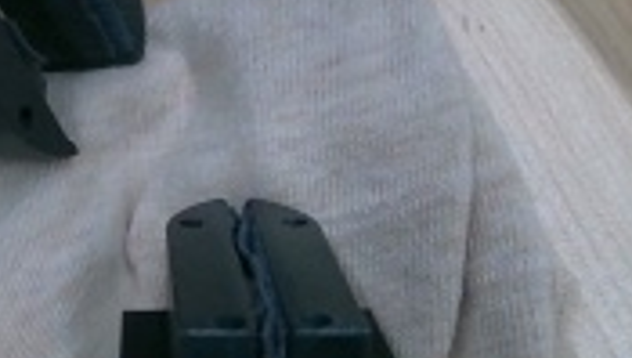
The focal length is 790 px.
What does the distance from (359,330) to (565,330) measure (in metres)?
0.07

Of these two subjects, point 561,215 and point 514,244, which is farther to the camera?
point 561,215

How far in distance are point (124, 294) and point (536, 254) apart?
6.4 centimetres

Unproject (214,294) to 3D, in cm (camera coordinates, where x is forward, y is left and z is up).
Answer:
(6.8, 0.9, -1.0)

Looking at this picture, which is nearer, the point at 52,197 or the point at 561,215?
the point at 52,197

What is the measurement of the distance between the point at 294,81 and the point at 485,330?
0.04 meters

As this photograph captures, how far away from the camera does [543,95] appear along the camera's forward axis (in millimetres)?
144

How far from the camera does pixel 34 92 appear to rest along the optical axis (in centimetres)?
10.7

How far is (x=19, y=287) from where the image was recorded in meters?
0.11

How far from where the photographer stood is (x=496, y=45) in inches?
5.79

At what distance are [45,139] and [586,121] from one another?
3.55 inches

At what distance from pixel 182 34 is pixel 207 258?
0.07 metres

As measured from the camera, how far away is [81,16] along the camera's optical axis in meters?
0.12

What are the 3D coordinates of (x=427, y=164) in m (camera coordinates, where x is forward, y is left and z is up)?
(0.106, -0.014, 0.002)

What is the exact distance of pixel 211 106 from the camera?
0.11 meters

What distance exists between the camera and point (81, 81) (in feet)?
0.43

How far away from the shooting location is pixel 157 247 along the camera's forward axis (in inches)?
4.01

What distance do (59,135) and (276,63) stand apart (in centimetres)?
3.2

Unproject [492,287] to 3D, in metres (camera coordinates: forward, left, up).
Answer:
(0.110, -0.023, -0.015)

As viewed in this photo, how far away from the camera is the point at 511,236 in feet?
0.37
